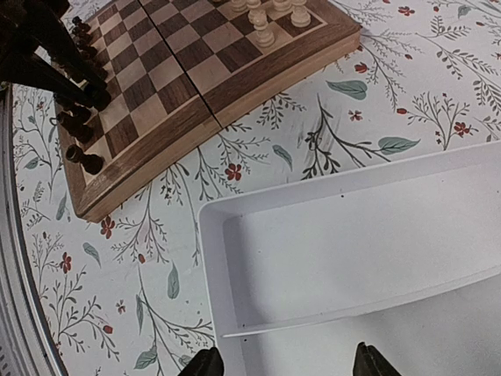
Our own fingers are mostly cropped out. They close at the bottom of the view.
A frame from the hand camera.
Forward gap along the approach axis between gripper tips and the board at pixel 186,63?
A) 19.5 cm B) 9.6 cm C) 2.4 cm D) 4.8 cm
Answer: A) 19.5 cm
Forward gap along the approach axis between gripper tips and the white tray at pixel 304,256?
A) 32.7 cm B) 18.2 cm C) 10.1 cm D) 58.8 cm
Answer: C) 10.1 cm
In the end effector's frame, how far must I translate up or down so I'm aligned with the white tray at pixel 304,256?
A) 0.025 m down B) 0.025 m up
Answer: A) 0.025 m down
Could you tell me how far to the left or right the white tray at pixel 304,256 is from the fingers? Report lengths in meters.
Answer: 0.014 m right.
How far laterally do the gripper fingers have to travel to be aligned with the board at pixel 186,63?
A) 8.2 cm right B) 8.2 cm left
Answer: B) 8.2 cm left
